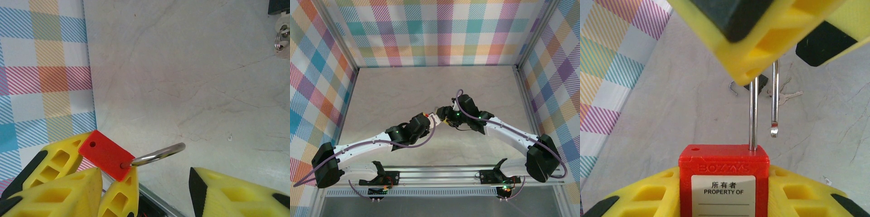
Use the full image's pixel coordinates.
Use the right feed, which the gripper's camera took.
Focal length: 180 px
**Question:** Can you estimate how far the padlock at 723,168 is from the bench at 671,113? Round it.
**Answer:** 35 centimetres

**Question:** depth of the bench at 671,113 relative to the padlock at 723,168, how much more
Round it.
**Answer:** 33 centimetres

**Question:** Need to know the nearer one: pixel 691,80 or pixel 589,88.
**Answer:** pixel 691,80

